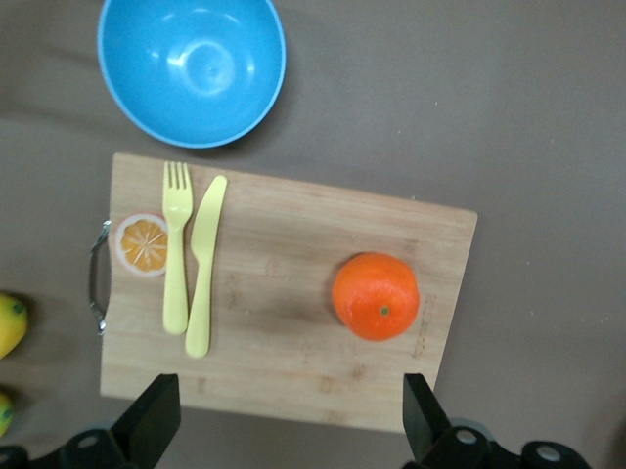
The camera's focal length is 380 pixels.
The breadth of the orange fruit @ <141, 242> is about 4.7 cm.
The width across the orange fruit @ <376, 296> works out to 7.3 cm.
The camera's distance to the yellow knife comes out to 34.0 cm.
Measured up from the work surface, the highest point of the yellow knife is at 1.7 cm.
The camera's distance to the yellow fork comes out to 33.2 cm.
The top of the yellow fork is 1.9 cm above the work surface.
